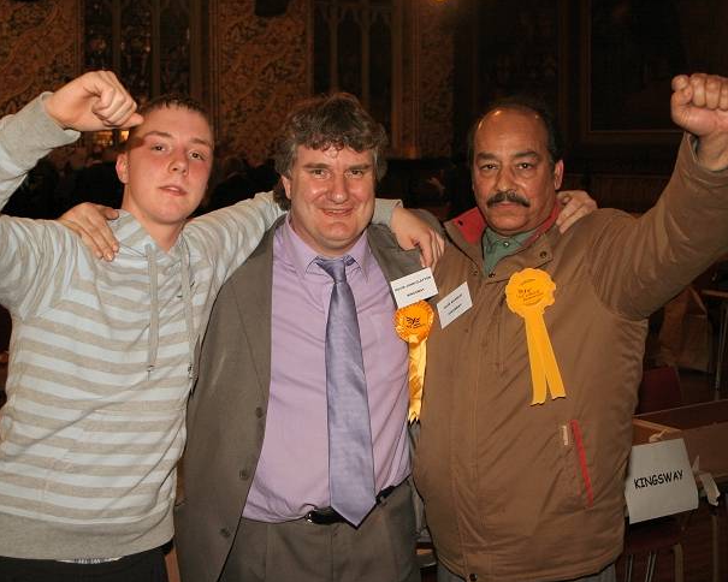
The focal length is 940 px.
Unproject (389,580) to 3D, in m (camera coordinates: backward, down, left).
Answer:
(-2.40, 0.74, -0.06)

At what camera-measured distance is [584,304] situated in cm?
227

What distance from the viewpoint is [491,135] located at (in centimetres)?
246

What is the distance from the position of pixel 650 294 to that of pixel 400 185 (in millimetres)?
11064

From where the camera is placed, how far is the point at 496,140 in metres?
2.45

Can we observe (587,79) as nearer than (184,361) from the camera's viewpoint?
No

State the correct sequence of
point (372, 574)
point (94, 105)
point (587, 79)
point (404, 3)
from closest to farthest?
point (94, 105), point (372, 574), point (587, 79), point (404, 3)

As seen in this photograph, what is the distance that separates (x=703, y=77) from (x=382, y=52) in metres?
13.2

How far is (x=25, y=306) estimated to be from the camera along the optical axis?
1.81 m

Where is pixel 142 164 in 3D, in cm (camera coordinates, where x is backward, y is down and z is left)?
(-209, -28, 50)

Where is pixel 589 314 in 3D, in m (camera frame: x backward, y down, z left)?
(-2.27, 0.06, -0.54)

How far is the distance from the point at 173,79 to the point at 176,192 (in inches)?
455

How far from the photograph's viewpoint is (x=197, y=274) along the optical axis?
2.20 meters

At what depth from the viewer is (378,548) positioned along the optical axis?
2373mm

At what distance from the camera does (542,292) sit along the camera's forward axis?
2.28 meters

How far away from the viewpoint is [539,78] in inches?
508

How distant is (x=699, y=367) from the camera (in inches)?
310

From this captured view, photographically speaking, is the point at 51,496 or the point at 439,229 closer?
the point at 51,496

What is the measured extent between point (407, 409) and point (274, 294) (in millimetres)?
469

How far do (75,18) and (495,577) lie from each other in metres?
11.6

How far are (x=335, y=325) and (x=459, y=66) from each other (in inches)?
507

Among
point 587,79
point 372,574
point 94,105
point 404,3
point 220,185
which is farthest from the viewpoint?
point 404,3

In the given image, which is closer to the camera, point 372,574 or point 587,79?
point 372,574
